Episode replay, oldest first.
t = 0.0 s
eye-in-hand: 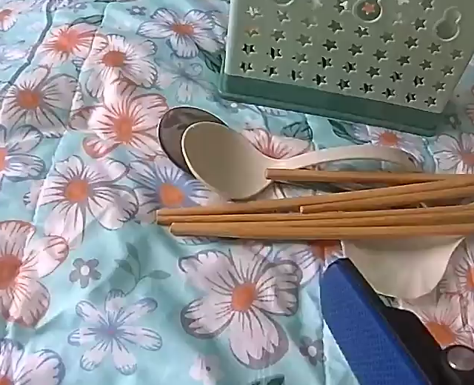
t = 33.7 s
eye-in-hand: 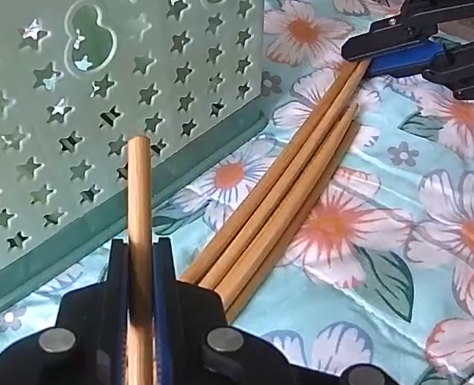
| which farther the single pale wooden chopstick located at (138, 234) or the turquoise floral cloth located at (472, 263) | The turquoise floral cloth. |
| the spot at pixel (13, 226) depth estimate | 17 centimeters. |
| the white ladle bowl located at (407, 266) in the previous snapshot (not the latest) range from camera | 28 centimeters. |
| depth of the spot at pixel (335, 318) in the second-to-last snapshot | 12 centimeters. |
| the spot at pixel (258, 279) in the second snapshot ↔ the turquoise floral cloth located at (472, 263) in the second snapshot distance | 10 centimeters. |
